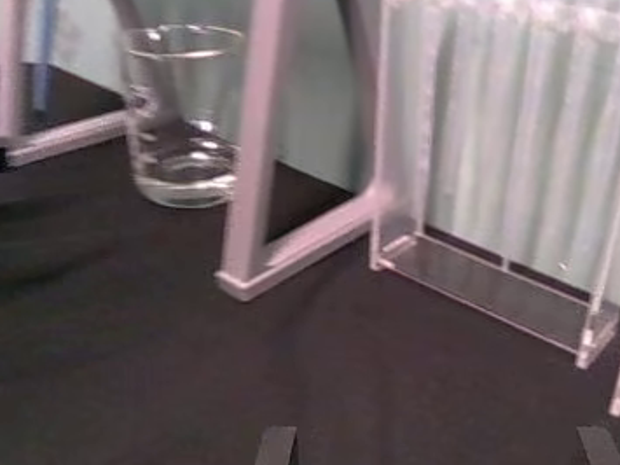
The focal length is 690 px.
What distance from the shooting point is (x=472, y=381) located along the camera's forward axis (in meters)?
0.357

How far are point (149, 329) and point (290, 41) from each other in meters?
0.180

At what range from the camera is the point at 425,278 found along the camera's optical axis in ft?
1.430

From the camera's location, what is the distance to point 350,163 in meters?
0.552

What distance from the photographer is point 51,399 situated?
1.170 feet

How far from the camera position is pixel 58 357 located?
1.261ft

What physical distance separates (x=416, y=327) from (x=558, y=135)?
0.472ft

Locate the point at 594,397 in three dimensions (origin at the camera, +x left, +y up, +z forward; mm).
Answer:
(-148, -87, 343)

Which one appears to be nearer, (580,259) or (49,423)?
(49,423)

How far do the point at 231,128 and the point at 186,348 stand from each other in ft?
0.642

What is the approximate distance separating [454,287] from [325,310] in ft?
0.273

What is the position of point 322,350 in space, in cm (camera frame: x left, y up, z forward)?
(-0.8, -6.5, 38.4)

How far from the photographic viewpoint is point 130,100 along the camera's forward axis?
0.506 m

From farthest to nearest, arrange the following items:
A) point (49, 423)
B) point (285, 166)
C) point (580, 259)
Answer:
point (285, 166) > point (580, 259) > point (49, 423)

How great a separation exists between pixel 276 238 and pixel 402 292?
0.108 metres

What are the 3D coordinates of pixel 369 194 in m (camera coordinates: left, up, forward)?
(-0.045, 0.028, 0.513)

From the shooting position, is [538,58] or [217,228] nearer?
[538,58]

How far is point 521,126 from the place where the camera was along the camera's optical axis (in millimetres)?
411

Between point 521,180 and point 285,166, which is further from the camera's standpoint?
point 285,166

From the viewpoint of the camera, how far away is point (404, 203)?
0.452 metres

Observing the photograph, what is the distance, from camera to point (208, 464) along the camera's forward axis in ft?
1.039

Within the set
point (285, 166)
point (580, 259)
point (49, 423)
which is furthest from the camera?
point (285, 166)

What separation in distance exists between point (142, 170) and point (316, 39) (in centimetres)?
16.4
